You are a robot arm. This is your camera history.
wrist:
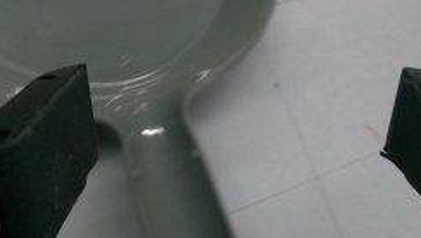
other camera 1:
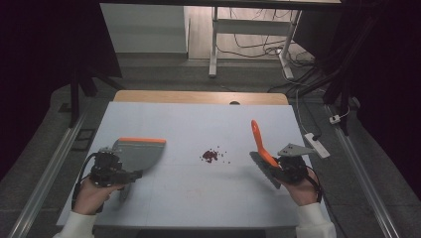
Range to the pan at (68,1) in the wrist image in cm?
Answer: 17.7
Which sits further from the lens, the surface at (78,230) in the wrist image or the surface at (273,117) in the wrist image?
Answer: surface at (273,117) in the wrist image
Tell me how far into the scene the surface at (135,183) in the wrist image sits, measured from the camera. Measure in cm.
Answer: 16.1
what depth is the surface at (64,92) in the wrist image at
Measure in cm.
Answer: 8.6
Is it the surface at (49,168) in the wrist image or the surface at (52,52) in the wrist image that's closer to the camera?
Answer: surface at (49,168) in the wrist image
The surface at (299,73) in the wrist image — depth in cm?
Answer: 19.2
